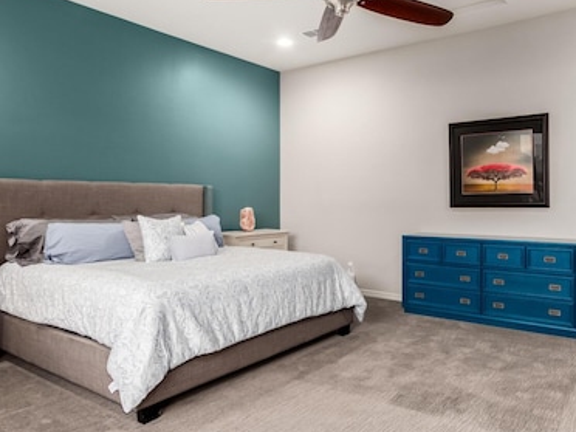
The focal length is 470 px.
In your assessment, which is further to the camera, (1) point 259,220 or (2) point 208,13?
(1) point 259,220

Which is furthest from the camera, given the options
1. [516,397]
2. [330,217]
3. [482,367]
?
[330,217]

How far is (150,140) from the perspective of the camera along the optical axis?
16.3ft

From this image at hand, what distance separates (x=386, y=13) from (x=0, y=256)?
3432 millimetres

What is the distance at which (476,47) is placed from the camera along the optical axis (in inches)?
180

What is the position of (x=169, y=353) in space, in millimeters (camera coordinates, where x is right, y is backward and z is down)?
(-618, -2685, 735)

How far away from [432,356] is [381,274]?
2071 mm

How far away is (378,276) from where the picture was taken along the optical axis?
5517mm

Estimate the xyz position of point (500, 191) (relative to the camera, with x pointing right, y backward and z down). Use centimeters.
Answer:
(213, -445, -25)

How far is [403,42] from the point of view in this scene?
5.02 meters

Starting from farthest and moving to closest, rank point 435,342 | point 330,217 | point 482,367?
point 330,217, point 435,342, point 482,367

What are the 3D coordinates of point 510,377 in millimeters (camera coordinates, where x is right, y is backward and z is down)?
(1470, -3003, 1060)

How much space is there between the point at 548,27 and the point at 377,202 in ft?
8.36

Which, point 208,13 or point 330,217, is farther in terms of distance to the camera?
point 330,217

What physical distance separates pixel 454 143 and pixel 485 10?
1.33 metres

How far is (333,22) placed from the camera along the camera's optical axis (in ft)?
9.68

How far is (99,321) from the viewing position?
2.86 metres

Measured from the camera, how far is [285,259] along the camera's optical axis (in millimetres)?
3751

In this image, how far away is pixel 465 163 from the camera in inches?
184

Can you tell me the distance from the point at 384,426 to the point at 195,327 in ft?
3.83

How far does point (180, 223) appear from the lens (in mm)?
4305

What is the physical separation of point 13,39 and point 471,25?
13.4 ft

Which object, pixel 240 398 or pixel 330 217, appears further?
pixel 330 217
